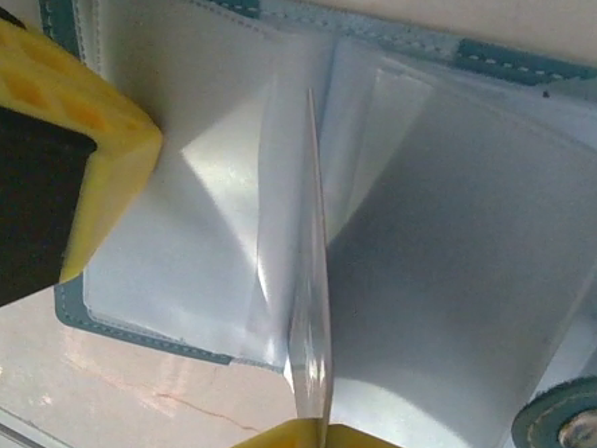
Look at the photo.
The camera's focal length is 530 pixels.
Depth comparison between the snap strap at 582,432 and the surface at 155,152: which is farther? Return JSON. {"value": "surface at 155,152"}
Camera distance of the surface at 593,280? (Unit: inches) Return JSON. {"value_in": 4}
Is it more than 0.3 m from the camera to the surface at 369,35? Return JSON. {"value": false}
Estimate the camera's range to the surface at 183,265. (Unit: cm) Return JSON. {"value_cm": 15}
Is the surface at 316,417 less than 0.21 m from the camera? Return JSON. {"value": true}
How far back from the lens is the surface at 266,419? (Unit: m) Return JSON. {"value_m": 0.18}
